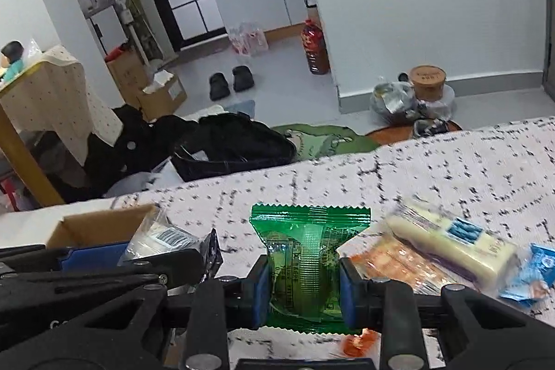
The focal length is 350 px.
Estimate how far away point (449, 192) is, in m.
0.334
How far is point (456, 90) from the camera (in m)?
1.293
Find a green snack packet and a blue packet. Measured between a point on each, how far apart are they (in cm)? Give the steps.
Green snack packet: at (302, 238), depth ~ 13.2 cm
Blue packet: at (533, 282), depth ~ 21.3 cm
Gap in the image plane ~ 18.4 cm
Depth gap = 21.3 - 13.2 = 8.1 cm
Total distance = sqrt(gap in the image plane**2 + depth gap**2) = sqrt(18.4**2 + 8.1**2) = 20.1 cm
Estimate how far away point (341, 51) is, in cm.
130.7
